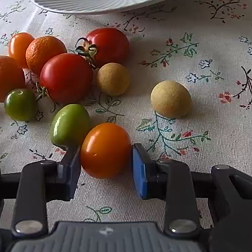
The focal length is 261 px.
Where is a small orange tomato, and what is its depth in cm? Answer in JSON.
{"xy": [106, 150], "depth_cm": 14.8}
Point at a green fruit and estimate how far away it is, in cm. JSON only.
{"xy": [70, 124], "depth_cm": 16.6}
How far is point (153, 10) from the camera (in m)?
0.249
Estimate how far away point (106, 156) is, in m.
0.147
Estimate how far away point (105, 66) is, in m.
0.191
